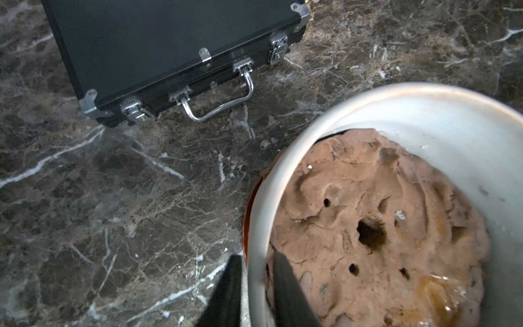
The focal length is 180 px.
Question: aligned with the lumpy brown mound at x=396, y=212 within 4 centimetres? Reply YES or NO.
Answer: NO.

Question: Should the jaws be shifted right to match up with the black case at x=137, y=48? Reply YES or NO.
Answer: NO.

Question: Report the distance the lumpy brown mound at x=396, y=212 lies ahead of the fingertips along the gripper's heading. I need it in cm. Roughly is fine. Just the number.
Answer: 4

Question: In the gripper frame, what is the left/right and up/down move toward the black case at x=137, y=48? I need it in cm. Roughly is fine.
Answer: 14 to the left, then 10 up

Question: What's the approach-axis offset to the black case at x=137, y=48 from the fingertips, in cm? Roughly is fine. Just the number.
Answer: 18

